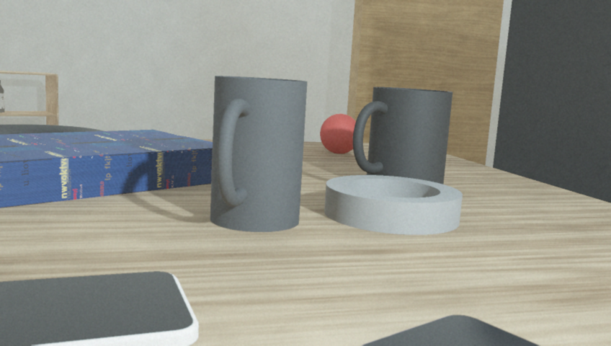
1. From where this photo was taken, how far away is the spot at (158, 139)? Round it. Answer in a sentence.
Looking through the camera, the spot at (158, 139) is about 61 centimetres away.
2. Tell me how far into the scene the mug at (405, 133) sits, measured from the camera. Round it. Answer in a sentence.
Looking through the camera, the mug at (405, 133) is about 56 centimetres away.
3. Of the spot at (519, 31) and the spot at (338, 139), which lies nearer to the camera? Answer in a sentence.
The nearer to the camera, of the spot at (519, 31) and the spot at (338, 139), is the spot at (338, 139).
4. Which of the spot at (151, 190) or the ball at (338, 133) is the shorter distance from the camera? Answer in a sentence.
Of the spot at (151, 190) and the ball at (338, 133), the camera is closer to the spot at (151, 190).
